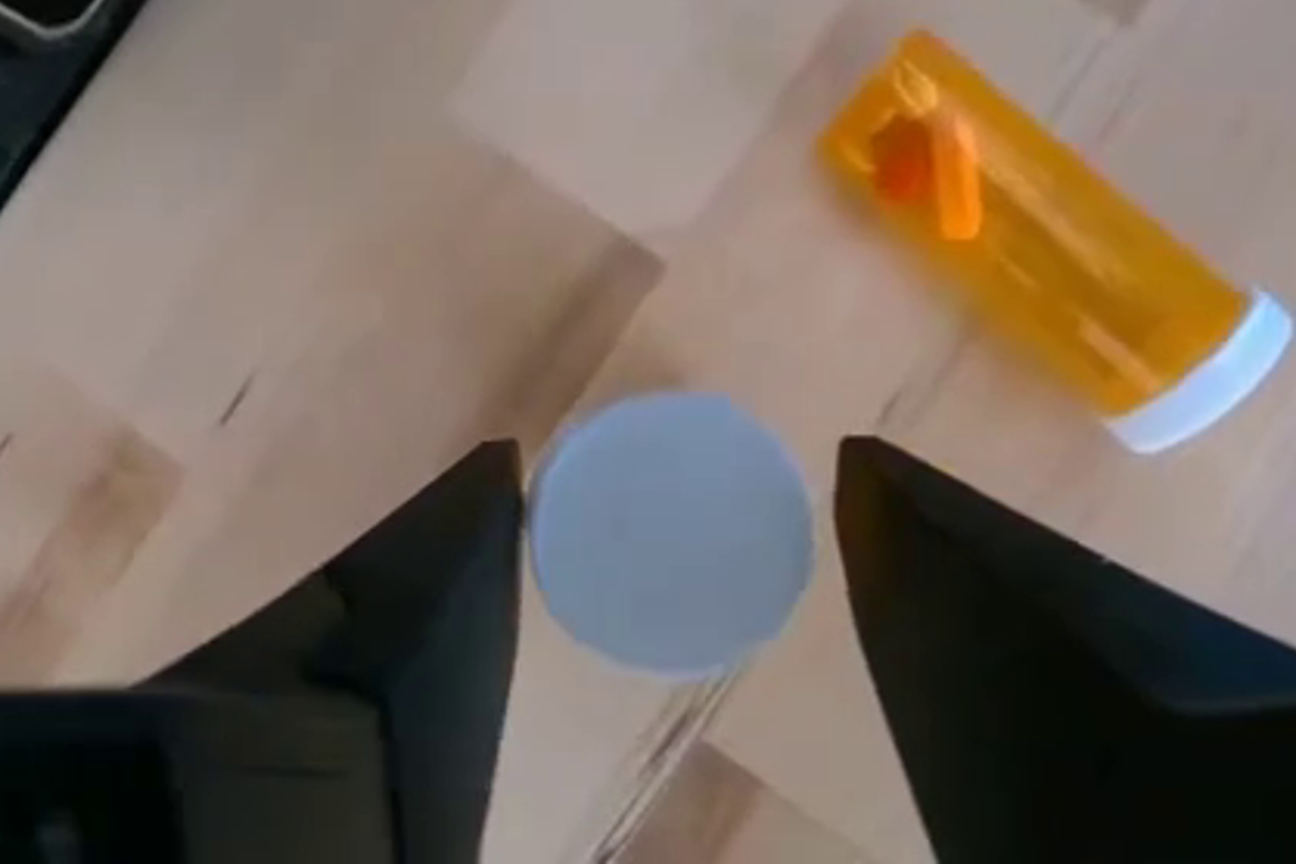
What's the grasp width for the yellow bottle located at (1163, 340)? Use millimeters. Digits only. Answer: 24
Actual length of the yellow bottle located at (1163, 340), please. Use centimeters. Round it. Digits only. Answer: 6
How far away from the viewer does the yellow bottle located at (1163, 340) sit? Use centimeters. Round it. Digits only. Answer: 13
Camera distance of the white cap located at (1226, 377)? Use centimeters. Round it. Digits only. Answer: 13
